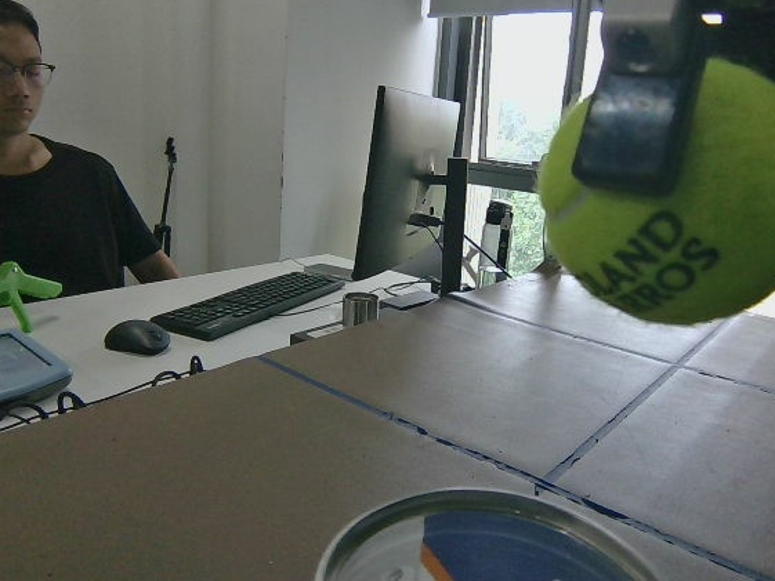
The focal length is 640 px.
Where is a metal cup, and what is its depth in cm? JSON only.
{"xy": [361, 305], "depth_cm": 100.0}
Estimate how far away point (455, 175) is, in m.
1.250
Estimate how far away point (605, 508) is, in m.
0.532
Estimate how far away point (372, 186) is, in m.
1.021
